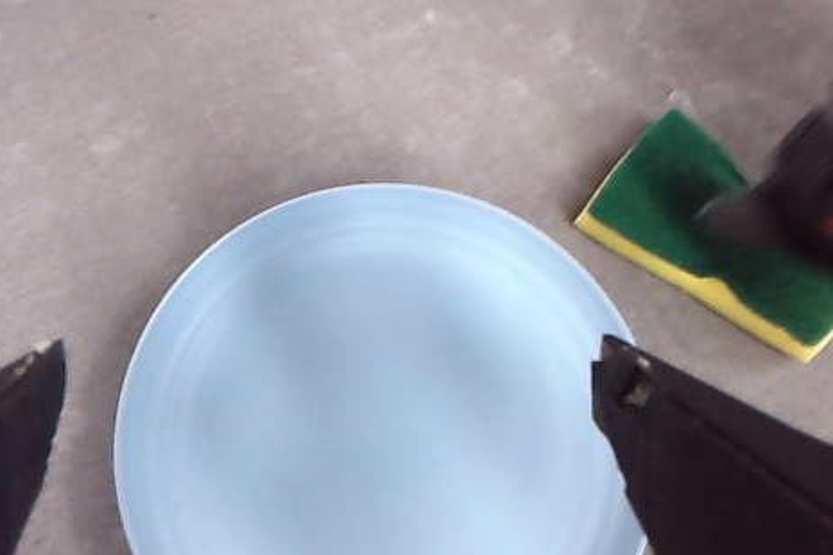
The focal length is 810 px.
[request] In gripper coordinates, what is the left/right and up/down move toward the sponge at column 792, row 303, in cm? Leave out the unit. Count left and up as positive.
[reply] [-18.5, -8.2]
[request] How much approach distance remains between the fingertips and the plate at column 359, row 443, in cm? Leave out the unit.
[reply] 15.3
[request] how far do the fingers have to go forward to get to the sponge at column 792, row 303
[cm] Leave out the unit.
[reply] 17.9
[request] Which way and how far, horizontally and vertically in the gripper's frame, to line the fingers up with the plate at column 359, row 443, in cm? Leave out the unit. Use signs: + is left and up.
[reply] [-1.1, -13.0]
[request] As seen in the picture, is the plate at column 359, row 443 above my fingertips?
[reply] no
